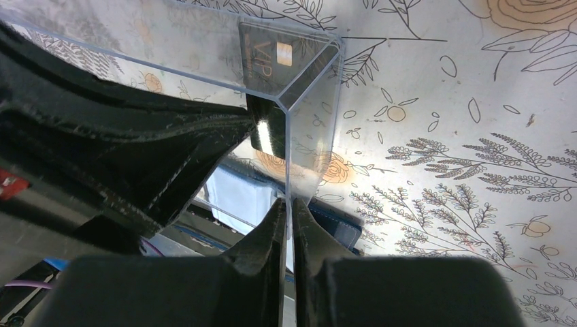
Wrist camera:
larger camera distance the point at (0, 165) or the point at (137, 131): the point at (137, 131)
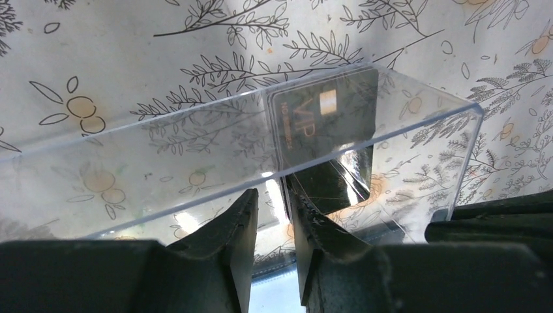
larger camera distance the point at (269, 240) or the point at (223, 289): the point at (269, 240)
